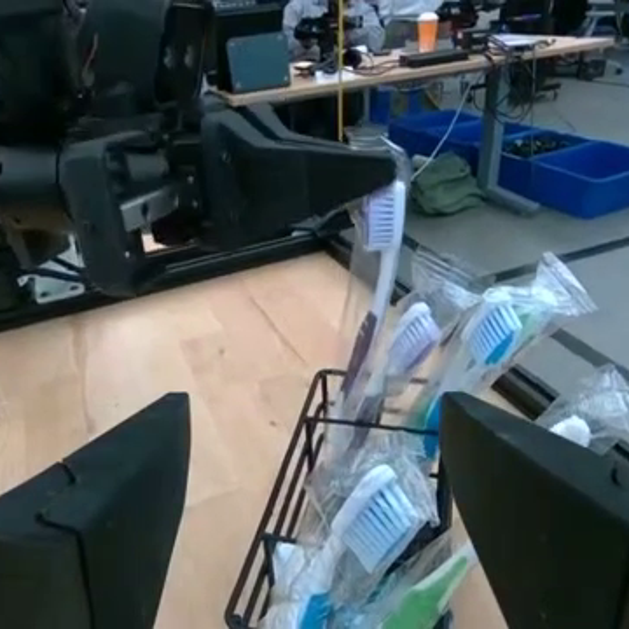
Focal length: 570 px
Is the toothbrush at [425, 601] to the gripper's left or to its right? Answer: Right, I think.
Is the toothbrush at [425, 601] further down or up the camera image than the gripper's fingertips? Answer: In the camera image, the toothbrush at [425, 601] appears further down.
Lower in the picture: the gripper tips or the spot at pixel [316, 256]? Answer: In the picture, the gripper tips appear lower than the spot at pixel [316, 256].
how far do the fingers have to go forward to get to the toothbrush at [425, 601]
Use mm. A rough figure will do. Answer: 48 mm forward.
